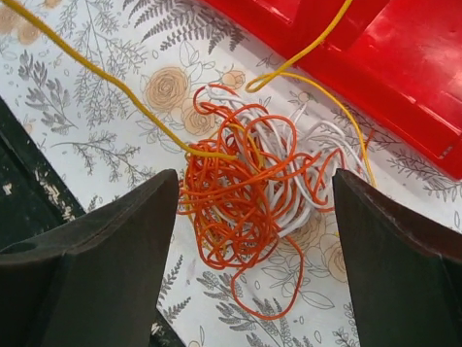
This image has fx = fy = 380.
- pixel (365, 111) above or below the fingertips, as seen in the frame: above
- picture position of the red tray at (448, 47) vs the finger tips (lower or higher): higher
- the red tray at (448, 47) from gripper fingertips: 18.4 cm
